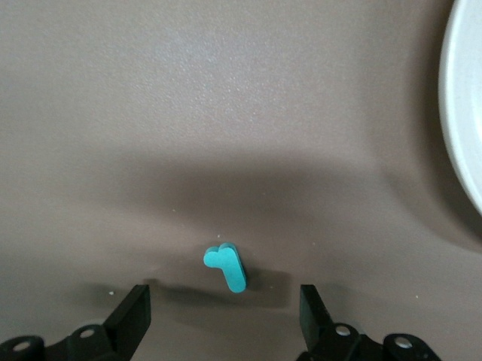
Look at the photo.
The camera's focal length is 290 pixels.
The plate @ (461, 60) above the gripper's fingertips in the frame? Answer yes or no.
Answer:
yes
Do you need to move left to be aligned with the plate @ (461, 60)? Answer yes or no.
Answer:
no
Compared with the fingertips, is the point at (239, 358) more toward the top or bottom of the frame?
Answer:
bottom
